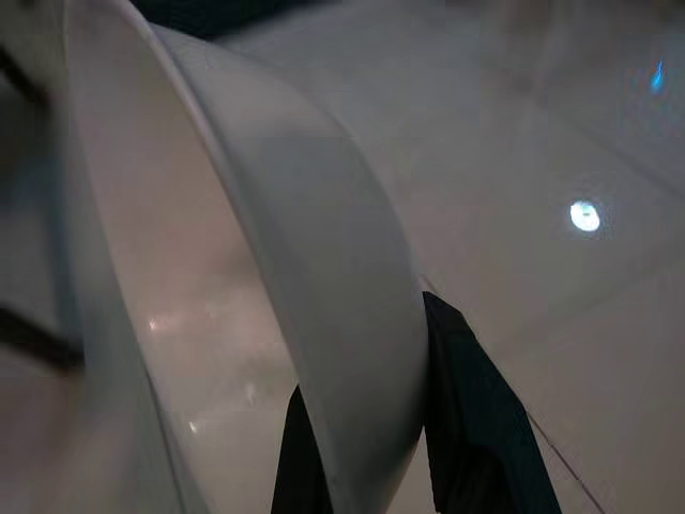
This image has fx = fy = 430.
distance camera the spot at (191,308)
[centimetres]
The camera is 19.4 centimetres from the spot at (191,308).

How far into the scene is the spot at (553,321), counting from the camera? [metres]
The depth is 0.832 metres.

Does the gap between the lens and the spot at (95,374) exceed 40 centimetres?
yes

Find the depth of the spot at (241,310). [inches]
7.8 inches from the camera.

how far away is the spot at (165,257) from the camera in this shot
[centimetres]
Estimated at 18.7 centimetres.

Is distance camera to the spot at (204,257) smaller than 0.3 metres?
yes

